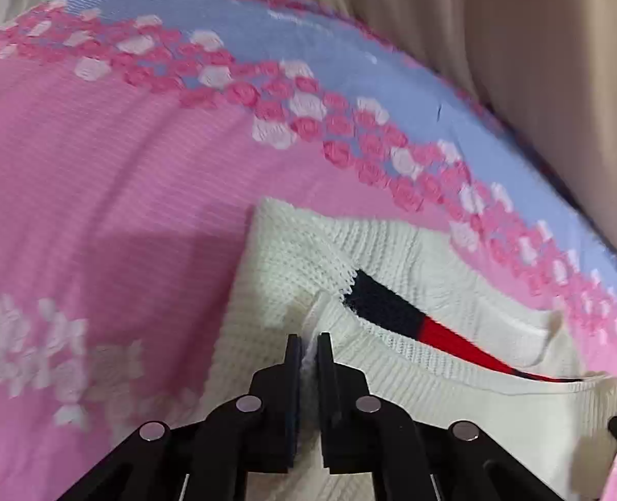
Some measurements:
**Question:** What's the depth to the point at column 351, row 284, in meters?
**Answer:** 0.169 m

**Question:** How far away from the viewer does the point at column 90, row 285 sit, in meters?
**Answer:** 0.143 m

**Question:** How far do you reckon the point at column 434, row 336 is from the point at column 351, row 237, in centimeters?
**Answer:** 8.6 cm

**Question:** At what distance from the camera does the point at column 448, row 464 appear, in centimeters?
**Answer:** 6.0 cm

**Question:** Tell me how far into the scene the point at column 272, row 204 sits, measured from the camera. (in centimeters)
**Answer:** 17.5 cm

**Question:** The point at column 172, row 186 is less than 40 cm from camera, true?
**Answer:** yes

